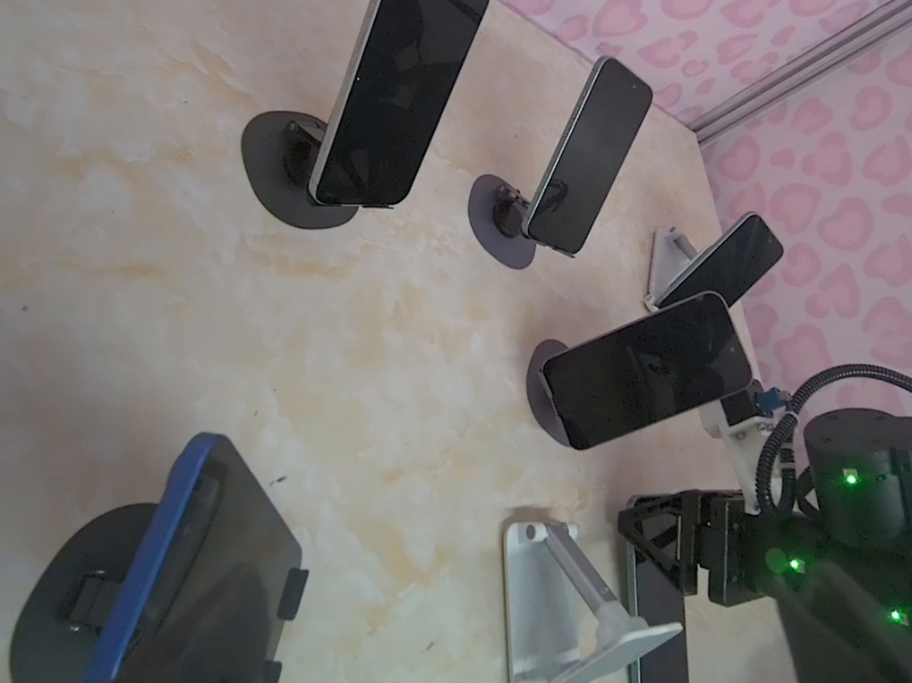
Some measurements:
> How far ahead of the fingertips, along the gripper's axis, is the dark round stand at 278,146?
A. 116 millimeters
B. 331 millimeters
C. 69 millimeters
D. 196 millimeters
B
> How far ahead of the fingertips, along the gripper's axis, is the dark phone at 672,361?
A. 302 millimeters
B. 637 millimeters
A
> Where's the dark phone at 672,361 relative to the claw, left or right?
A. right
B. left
A
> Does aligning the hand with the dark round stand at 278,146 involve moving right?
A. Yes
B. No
B
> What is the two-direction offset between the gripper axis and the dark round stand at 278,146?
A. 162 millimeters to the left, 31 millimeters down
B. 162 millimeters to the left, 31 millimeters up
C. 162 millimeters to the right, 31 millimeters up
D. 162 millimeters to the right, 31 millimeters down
A
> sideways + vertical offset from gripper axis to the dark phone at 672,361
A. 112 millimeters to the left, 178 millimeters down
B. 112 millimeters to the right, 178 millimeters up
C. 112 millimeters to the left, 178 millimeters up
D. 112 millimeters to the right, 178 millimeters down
D
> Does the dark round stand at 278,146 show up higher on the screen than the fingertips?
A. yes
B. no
A
